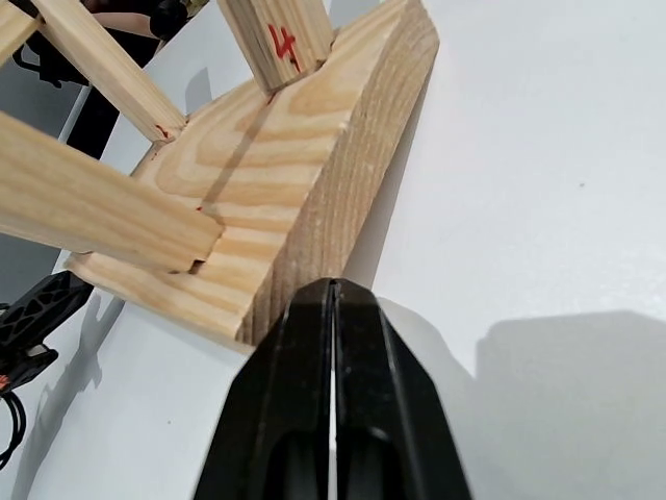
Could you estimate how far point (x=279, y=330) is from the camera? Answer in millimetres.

Its depth is about 71 millimetres.

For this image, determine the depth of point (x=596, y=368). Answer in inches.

The camera is 3.0 inches from point (x=596, y=368).

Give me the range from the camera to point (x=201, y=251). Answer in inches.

It's about 4.4 inches away.

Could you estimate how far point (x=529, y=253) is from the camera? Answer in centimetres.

Looks like 9.3 centimetres.

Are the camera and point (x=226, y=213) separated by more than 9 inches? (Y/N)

N

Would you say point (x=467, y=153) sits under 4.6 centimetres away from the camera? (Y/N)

N

